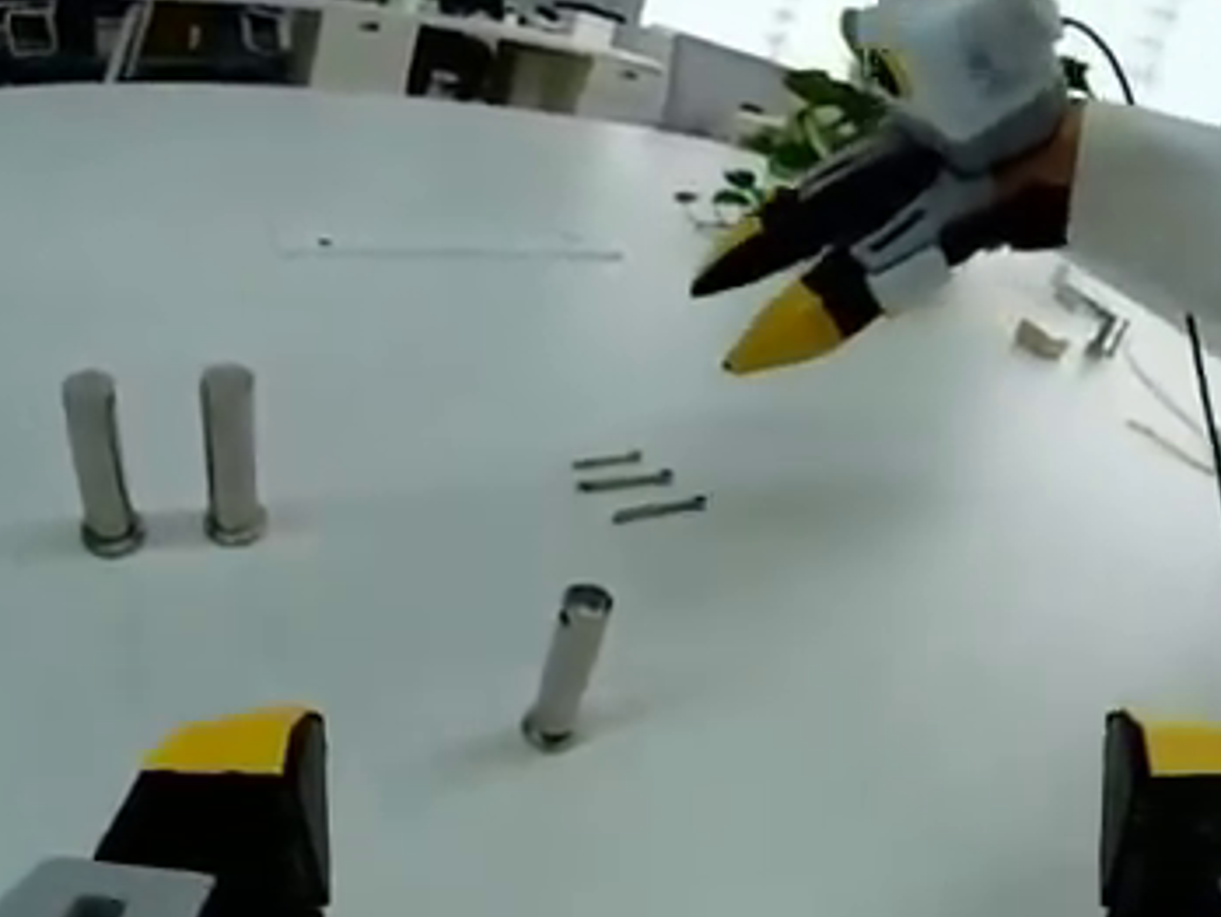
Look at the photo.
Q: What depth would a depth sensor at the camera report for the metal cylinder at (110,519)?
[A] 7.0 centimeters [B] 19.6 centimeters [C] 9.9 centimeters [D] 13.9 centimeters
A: B
